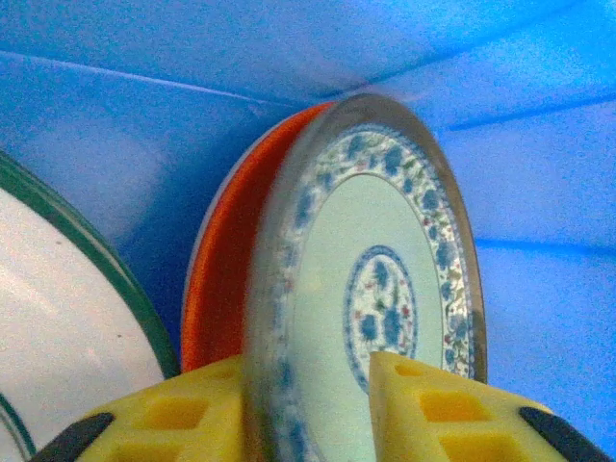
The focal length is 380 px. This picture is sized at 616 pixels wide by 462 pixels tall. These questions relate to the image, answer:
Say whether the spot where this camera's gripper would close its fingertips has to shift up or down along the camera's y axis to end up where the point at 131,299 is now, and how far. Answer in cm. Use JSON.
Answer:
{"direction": "up", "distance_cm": 2.0}

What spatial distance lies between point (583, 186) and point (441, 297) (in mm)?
76

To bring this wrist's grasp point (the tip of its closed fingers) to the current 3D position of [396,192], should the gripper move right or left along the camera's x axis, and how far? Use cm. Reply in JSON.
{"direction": "right", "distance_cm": 3.3}

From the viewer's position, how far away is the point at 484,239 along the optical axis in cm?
18.8

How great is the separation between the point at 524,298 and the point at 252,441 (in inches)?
6.04

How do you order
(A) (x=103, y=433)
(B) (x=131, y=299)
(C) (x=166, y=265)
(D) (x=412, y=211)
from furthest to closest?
(D) (x=412, y=211)
(C) (x=166, y=265)
(B) (x=131, y=299)
(A) (x=103, y=433)

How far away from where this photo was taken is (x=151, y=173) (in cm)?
10.7

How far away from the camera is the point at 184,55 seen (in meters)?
0.093

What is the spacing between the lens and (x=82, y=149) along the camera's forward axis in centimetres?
9.5

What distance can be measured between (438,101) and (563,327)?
0.377 feet

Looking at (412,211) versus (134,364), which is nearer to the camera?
(134,364)

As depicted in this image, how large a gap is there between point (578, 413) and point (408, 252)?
105 millimetres

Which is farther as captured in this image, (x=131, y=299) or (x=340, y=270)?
(x=340, y=270)

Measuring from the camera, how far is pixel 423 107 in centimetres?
14.9

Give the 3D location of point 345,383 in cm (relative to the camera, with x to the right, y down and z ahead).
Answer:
(1.2, 5.0, 12.2)

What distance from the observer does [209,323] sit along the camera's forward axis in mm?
91

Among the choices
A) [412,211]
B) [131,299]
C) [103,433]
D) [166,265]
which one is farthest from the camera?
[412,211]

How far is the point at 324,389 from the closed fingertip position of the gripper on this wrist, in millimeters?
24

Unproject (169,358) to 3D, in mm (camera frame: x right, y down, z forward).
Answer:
(-33, 30, 89)

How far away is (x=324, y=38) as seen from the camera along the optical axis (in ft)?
0.287

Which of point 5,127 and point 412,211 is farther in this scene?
point 412,211

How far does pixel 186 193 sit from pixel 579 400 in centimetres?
18.4

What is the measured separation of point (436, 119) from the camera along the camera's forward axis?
0.172 meters

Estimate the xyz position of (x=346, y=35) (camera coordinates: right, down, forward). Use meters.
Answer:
(0.009, -0.044, 0.086)

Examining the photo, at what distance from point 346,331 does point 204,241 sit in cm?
6.1

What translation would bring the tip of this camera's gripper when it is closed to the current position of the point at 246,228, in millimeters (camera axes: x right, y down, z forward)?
(-18, -35, 8)

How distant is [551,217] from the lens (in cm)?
16.6
